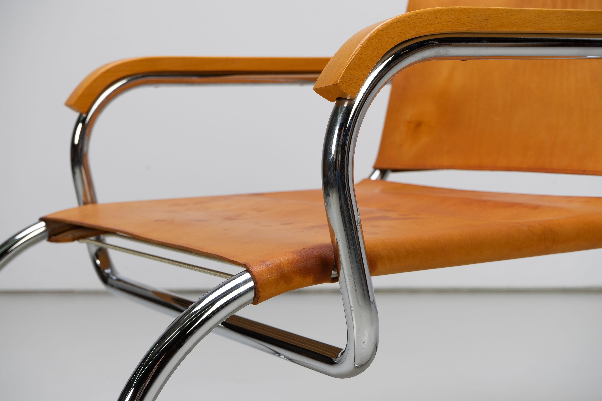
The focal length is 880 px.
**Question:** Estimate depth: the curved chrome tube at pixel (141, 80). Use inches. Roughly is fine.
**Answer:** 49 in

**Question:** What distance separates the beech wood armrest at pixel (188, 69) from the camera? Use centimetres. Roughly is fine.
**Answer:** 127 cm

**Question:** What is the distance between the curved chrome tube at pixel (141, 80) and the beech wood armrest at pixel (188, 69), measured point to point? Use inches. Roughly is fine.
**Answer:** 3 in

